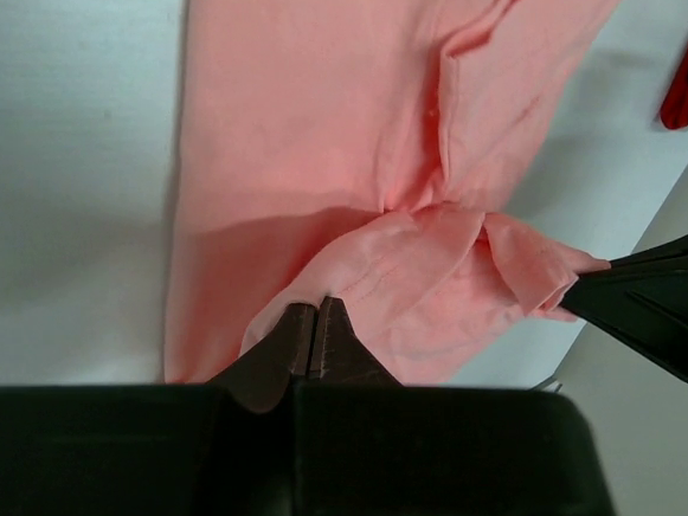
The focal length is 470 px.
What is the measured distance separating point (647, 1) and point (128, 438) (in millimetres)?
379

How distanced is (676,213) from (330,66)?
2.031ft

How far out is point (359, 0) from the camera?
0.542 ft

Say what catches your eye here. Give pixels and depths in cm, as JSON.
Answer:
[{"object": "cloth", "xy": [323, 120], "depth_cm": 18.4}]

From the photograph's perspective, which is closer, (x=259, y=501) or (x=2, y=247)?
(x=259, y=501)

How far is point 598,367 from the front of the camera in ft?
2.424

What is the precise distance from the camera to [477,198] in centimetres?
27.1

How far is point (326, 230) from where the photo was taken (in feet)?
0.717

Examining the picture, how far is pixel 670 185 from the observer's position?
1.885ft

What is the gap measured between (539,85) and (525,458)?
23.9cm

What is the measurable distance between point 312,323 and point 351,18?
0.116 m

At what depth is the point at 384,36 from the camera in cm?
17.8

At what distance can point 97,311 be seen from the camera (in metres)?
0.178

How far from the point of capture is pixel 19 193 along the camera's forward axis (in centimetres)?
13.8

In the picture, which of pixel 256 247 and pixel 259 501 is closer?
pixel 259 501

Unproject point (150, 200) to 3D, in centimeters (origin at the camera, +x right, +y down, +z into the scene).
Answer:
(-6.9, -2.1, 16.5)

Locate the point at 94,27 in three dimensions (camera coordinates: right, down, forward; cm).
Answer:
(-6.9, -6.4, 12.5)

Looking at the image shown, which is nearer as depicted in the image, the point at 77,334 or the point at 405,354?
the point at 77,334
